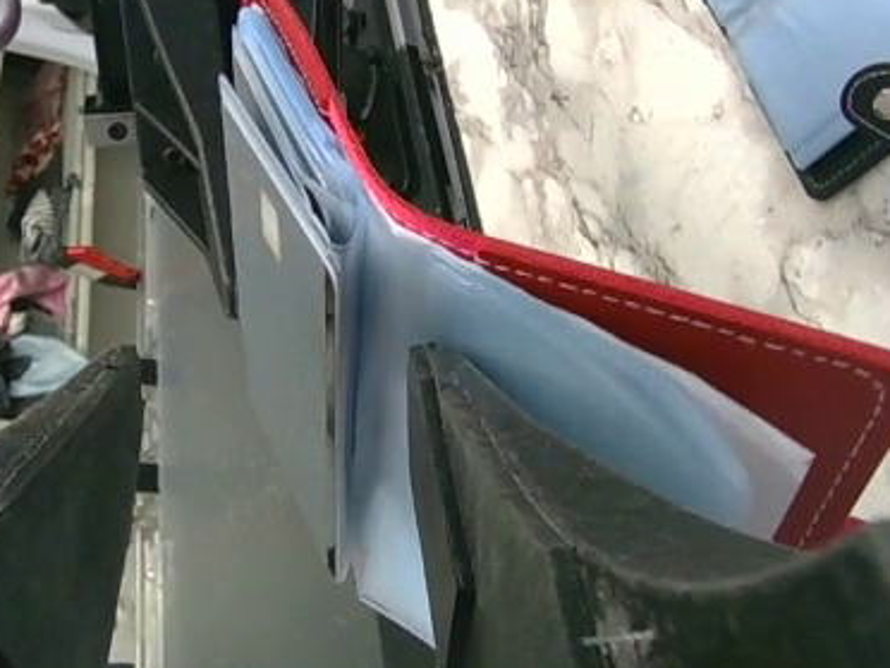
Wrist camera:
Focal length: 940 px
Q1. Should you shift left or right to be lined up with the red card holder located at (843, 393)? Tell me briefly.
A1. The red card holder? right.

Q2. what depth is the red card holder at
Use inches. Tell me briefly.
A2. Roughly 5.0 inches from the viewpoint.

